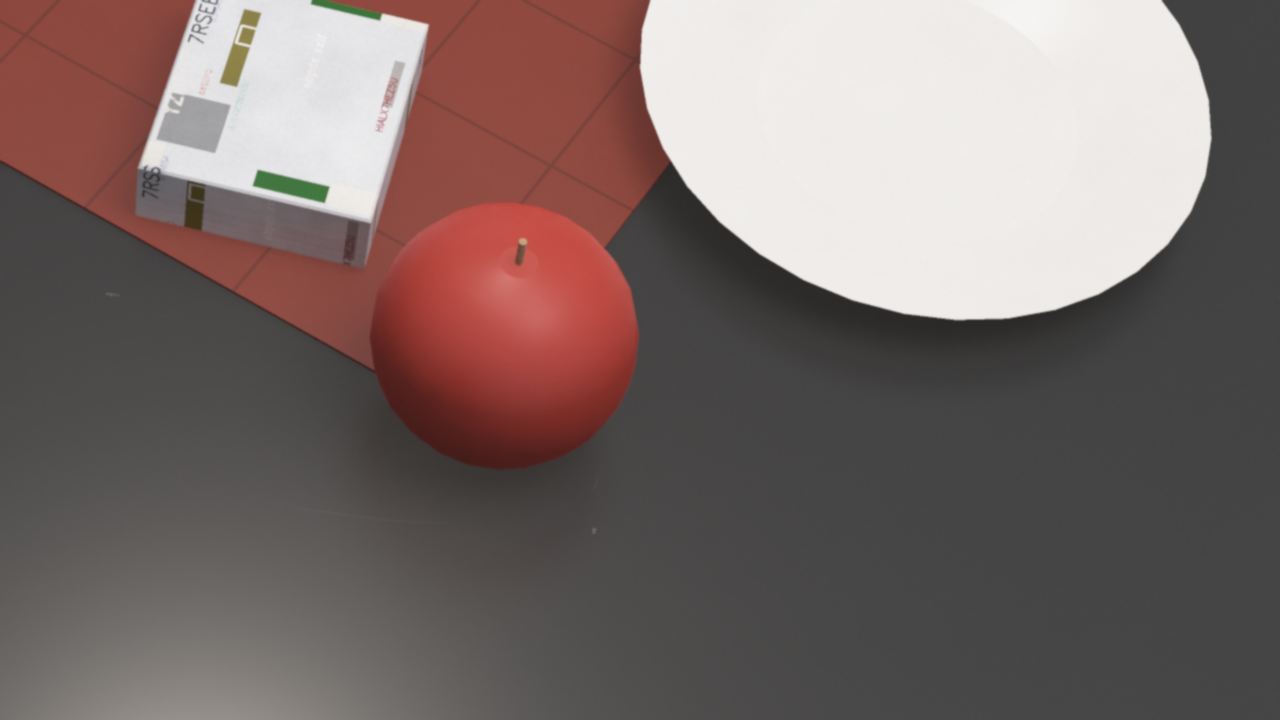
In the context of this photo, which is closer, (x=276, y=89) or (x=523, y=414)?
(x=523, y=414)

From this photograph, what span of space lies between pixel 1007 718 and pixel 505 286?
0.201 m

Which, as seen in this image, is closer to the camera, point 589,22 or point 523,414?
point 523,414

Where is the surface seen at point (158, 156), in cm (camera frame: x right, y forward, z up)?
(-15.2, 116.1, 6.4)

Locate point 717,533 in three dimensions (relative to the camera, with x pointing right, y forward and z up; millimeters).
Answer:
(24, 1141, -54)

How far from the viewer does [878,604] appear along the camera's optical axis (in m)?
1.135

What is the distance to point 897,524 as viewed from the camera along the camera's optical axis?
3.783ft

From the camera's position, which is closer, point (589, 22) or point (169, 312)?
point (169, 312)

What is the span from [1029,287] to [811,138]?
0.094m

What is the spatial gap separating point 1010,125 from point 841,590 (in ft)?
0.651

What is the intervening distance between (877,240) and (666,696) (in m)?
0.188

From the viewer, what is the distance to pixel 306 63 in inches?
46.90

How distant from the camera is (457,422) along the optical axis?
3.598ft

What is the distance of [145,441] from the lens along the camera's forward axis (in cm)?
113.1

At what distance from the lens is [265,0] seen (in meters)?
1.204

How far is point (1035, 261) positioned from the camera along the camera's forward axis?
120.6 centimetres

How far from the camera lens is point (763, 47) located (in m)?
1.252
